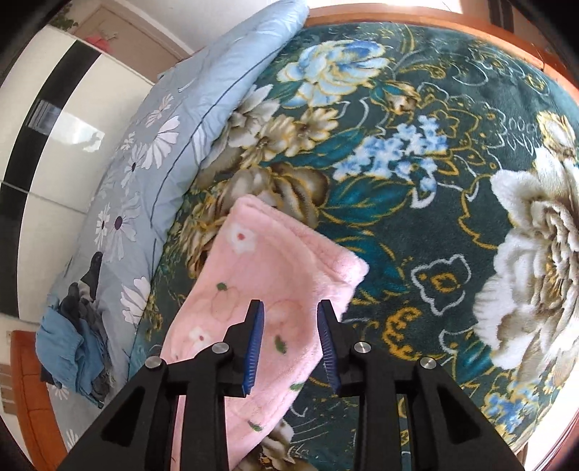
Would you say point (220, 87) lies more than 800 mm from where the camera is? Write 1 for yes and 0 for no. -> 0
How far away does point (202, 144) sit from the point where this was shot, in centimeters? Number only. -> 33.6
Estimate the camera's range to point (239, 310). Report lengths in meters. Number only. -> 0.222
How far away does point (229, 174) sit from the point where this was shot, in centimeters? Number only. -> 32.2
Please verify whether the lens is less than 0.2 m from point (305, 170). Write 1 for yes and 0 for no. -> 0
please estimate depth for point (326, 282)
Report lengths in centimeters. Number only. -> 17.6
